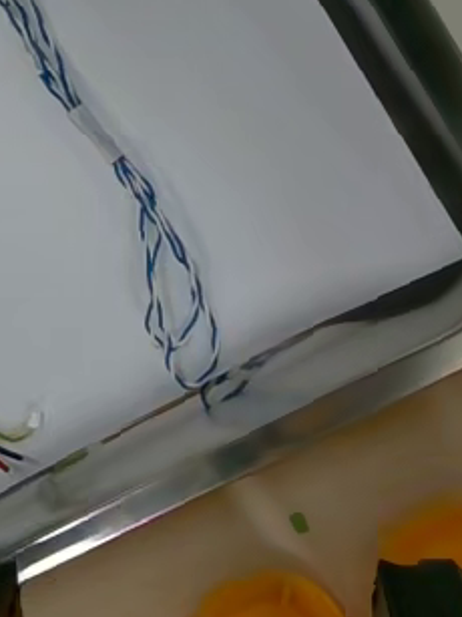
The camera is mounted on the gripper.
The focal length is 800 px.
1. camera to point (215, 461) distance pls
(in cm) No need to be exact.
~24 centimeters.
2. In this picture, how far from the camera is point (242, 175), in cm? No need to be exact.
~23 centimeters.
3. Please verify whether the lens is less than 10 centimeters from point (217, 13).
No.
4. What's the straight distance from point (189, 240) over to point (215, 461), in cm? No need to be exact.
~7 centimeters.
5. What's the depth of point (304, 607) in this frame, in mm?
~282 millimeters.
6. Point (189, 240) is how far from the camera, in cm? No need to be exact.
~24 centimeters.
